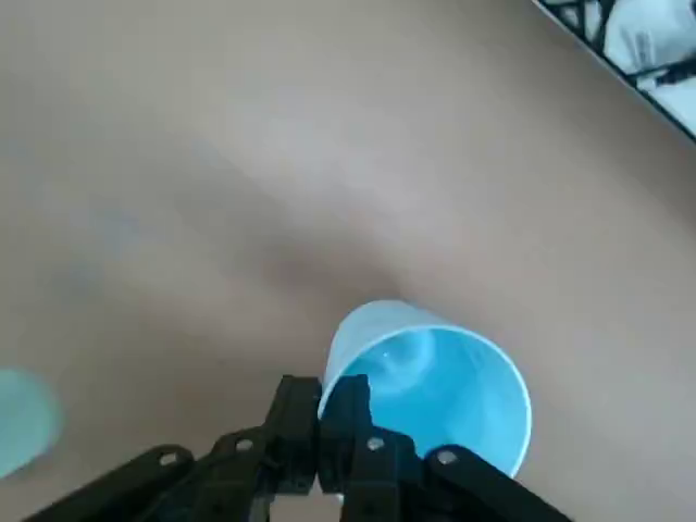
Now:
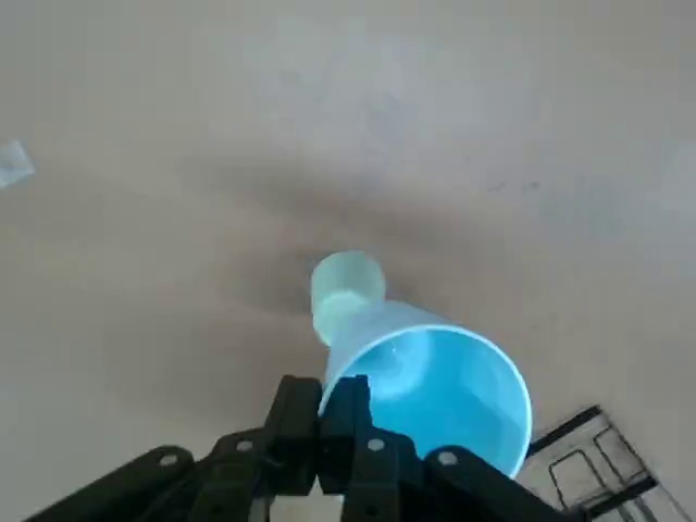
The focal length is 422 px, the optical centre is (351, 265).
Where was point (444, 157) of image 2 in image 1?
[175, 300]
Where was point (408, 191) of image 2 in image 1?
[122, 324]
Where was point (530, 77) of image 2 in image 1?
[297, 247]
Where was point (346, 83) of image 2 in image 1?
[82, 175]
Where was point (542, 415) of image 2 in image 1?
out of view
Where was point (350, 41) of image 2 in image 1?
[100, 133]
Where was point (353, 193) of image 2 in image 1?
[55, 302]
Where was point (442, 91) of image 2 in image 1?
[191, 226]
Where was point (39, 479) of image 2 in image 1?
out of view
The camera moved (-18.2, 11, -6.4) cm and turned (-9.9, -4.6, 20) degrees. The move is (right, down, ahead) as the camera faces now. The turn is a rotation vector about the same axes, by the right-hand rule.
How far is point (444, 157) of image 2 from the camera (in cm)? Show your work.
Match in image 1: (175, 300)
Lens distortion: small
Without the rotation = (175, 300) rotated by (9.9, 4.6, -20) degrees = (224, 279)
Parallax in x = 224 − 444 = -220 px
Pixels from centre = 224 − 351 = -127 px
Depth = (focal length × move right − pixels from centre × move ahead) / parallax = (422 × (-18.2) − (-127) × (-6.4)) / (-220) = (-7680.4 − 812.8) / (-220) = -8493.2 / (-220) = 38.6 cm
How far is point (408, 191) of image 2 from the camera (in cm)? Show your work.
Match in image 1: (122, 324)
Lens distortion: small
Without the rotation = (122, 324) rotated by (9.9, 4.6, -20) degrees = (188, 316)
Parallax in x = 188 − 408 = -220 px
Pixels from centre = 188 − 351 = -163 px
Depth = (focal length × move right − pixels from centre × move ahead) / parallax = (422 × (-18.2) − (-163) × (-6.4)) / (-220) = (-7680.4 − 1043.2) / (-220) = -8723.6 / (-220) = 39.7 cm
